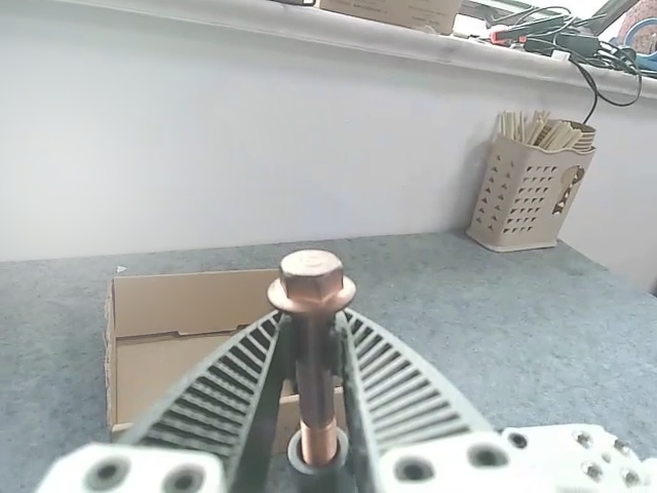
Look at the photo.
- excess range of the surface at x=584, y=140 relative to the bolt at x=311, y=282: 21.7 inches
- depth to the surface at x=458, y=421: 3.3 inches
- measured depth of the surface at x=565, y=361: 18.6 inches
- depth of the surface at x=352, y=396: 3.8 inches
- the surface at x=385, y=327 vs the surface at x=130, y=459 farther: the surface at x=385, y=327
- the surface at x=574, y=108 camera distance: 28.0 inches
